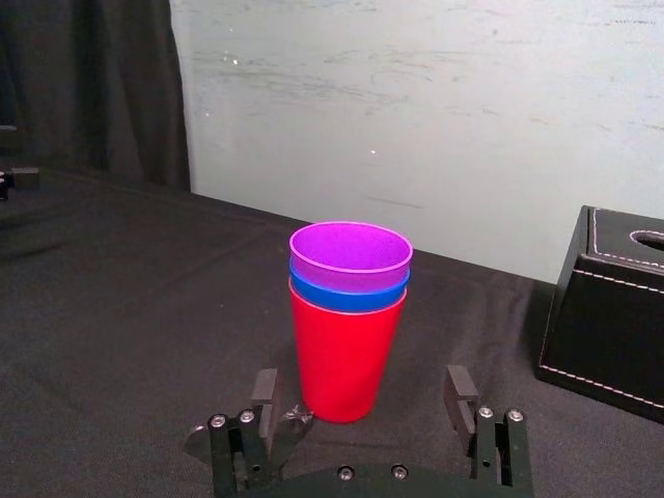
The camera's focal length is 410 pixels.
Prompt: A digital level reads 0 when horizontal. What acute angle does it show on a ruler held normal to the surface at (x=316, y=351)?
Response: approximately 7°

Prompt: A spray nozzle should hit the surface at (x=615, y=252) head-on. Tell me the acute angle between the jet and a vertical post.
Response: approximately 1°

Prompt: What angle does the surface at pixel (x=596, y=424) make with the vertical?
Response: approximately 90°

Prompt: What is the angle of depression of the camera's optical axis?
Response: approximately 24°

